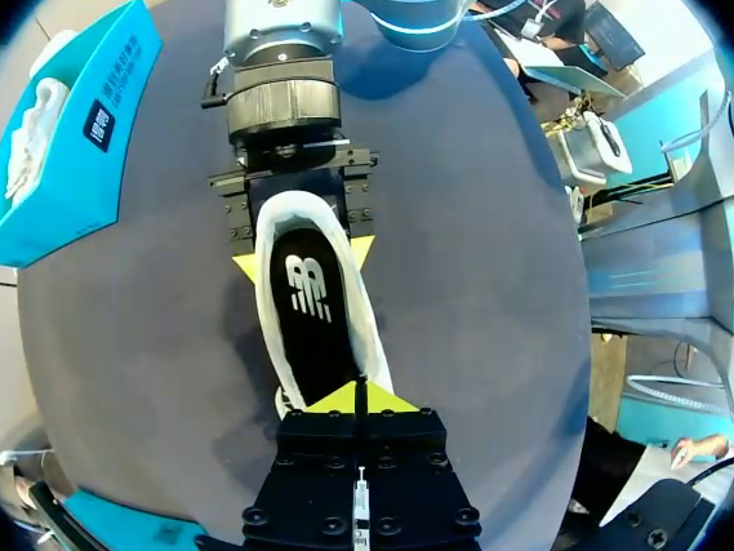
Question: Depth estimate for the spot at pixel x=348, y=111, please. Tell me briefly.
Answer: It's about 28.6 cm away.

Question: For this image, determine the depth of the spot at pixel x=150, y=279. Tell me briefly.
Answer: About 22.7 cm from the camera.

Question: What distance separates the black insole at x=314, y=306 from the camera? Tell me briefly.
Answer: It's 22.3 cm away.

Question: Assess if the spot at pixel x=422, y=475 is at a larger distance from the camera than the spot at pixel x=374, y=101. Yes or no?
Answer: No.

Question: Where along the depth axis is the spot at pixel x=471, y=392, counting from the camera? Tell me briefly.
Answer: 28.1 cm or so.

